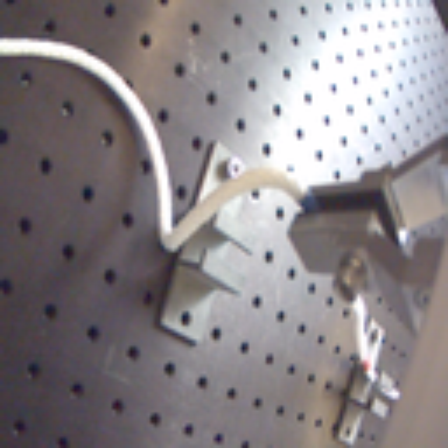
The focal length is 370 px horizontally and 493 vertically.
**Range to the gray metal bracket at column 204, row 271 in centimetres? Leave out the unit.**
18.5

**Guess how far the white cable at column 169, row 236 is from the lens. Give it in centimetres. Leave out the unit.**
18.8

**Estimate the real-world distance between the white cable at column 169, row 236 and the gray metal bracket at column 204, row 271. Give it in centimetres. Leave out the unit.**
2.3

